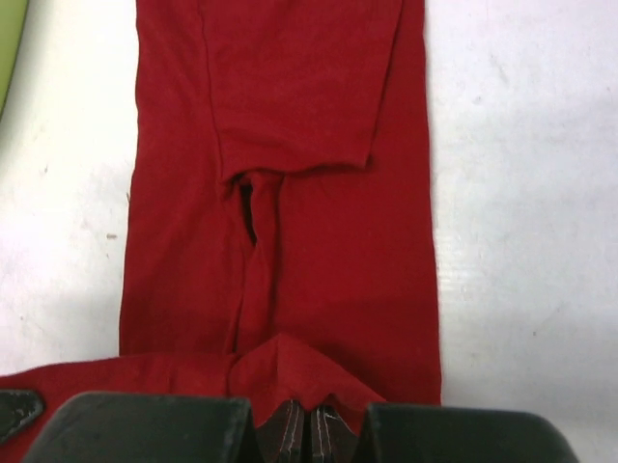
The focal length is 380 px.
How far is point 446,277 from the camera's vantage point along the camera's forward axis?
214mm

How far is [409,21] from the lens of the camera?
0.230 metres

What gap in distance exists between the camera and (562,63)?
0.202 m

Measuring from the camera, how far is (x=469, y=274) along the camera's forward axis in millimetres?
210

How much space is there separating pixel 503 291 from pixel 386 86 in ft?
0.449

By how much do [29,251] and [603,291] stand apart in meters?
0.422

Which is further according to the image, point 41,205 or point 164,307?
point 41,205

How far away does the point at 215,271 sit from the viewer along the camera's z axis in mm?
260

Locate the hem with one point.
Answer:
(307, 388)

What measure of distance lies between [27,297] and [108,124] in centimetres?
16.9

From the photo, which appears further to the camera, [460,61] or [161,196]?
[161,196]

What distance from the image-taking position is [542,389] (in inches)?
7.65

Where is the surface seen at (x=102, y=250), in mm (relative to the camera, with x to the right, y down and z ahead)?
(-164, 16, 304)

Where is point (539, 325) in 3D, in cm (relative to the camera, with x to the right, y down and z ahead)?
(12.2, 5.0, 19.7)

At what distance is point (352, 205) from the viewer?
0.760 ft

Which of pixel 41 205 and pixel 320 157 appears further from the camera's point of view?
pixel 41 205

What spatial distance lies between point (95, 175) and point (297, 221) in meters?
0.189

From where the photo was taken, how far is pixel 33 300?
327 millimetres
